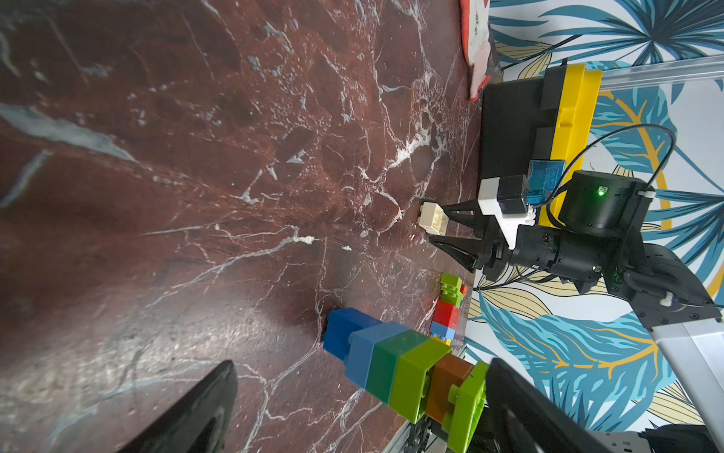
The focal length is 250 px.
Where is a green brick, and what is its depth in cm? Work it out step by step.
Position in the image: (411, 387)
Edge pixels: (396, 369), (429, 383)
Apparent size = √((429 − 396)² + (383 − 369)²) = 36 px
True size ≈ 2.2 cm
Distance from the camera = focal length × true size ÷ apparent size = 250 × 2.2 ÷ 36 = 15.3 cm
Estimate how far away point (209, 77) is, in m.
0.127
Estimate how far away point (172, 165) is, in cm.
12.0
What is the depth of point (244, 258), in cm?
15.6
